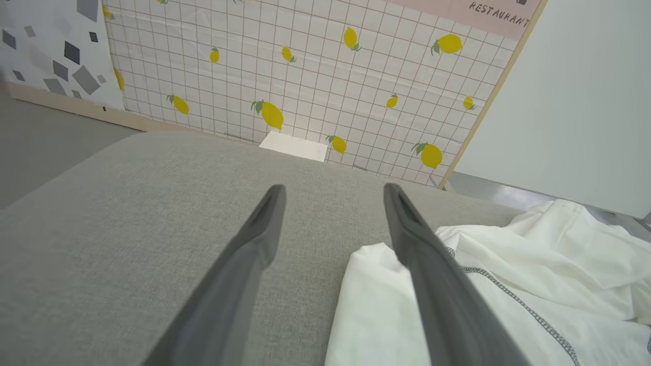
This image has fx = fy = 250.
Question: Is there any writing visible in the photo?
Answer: Yes

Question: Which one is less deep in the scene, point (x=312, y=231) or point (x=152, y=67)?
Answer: point (x=312, y=231)

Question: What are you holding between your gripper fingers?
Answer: Nothing

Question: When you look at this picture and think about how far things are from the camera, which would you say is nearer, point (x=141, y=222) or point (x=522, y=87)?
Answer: point (x=141, y=222)

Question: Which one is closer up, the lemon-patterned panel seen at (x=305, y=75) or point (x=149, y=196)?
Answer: point (x=149, y=196)

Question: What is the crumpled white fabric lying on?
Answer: The grey surface

